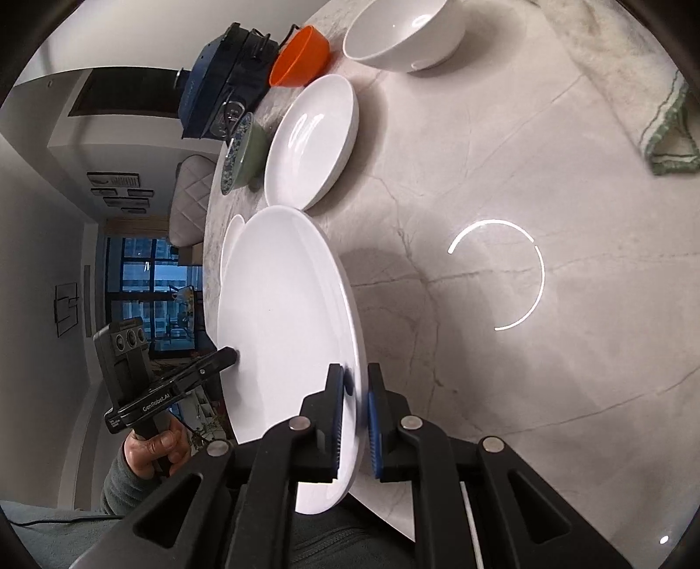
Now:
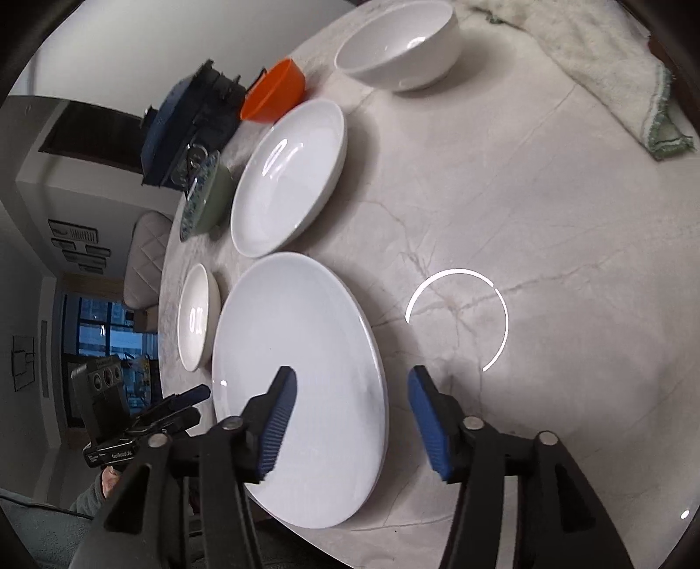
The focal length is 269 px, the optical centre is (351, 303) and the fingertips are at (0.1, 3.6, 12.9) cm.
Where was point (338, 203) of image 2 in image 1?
[352, 174]
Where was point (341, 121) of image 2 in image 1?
[351, 99]
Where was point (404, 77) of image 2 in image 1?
[407, 61]
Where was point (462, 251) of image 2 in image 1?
[437, 233]
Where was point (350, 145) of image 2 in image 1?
[362, 121]
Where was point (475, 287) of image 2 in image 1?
[443, 267]
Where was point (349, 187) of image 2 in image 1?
[361, 160]
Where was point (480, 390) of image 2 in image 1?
[435, 350]
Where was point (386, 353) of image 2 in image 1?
[373, 307]
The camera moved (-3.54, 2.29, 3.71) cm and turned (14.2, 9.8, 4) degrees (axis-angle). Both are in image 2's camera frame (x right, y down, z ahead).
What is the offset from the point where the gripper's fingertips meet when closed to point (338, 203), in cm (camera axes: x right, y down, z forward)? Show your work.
Match in image 1: (352, 174)
Lens distortion: too large to triangulate
Depth by eye: about 19.9 cm
Right of the camera: about -1.0 cm
Down from the camera: about -7.8 cm
From the fingertips = (right, down, depth) - fingertips = (-1.0, -7.8, 19.9) - (0.1, 3.6, 12.9) = (-1.1, -11.4, 7.0) cm
Would the fingertips close on that exact spot? no
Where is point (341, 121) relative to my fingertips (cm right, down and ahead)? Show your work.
Match in image 1: (351, 99)
Lens distortion: too large to triangulate
Depth by eye: about 17.4 cm
Right of the camera: about -0.8 cm
Down from the camera: about -14.2 cm
From the fingertips = (right, down, depth) - fingertips = (-0.8, -14.2, 17.4) - (0.1, 3.6, 12.9) = (-0.9, -17.8, 4.5) cm
Would the fingertips close on that exact spot? no
